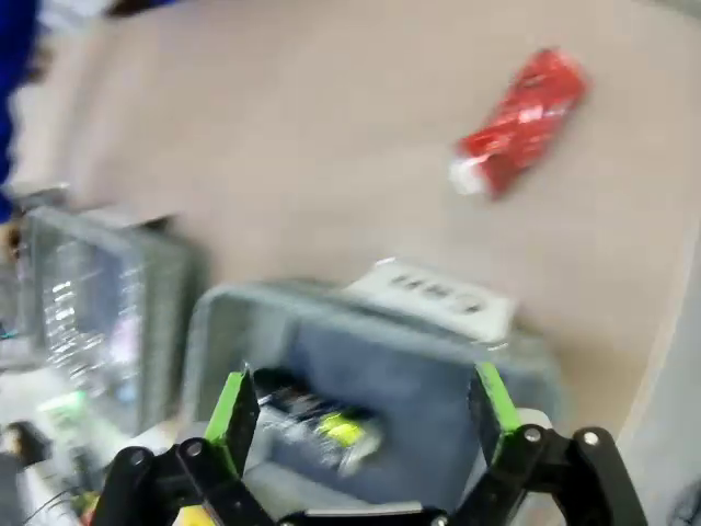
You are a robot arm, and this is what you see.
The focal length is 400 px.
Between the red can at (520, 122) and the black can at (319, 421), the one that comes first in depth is the red can.
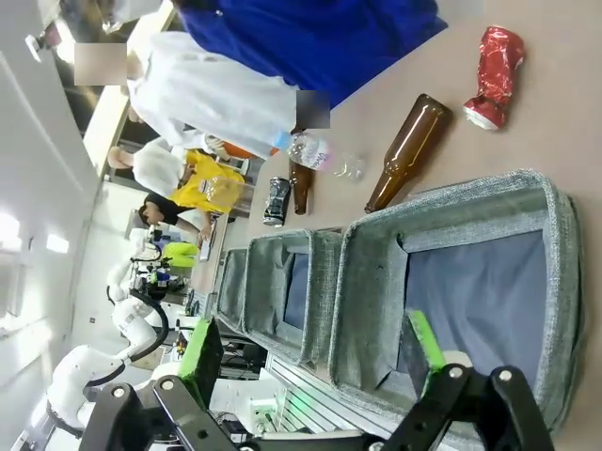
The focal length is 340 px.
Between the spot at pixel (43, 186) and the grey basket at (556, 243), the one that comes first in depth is the grey basket at (556, 243).
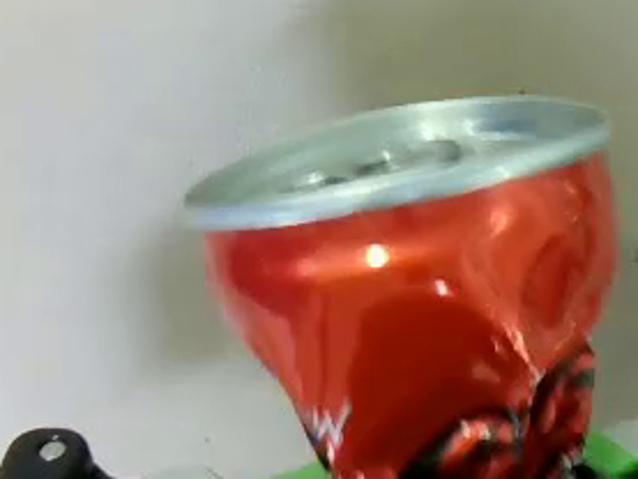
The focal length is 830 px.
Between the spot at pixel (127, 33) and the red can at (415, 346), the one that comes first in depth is the red can at (415, 346).
